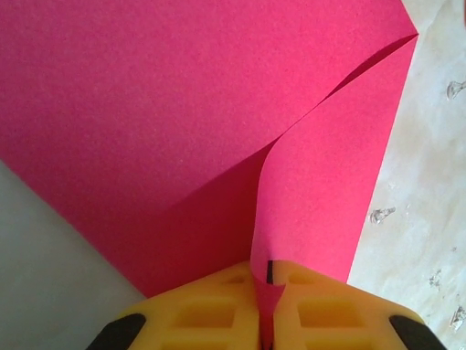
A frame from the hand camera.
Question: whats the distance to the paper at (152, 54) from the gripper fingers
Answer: about 6.2 cm

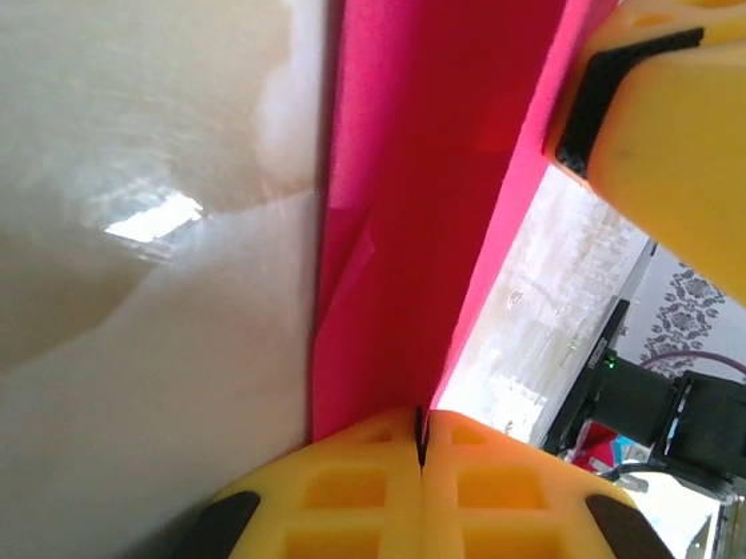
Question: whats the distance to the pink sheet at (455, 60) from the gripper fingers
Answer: about 6.6 cm

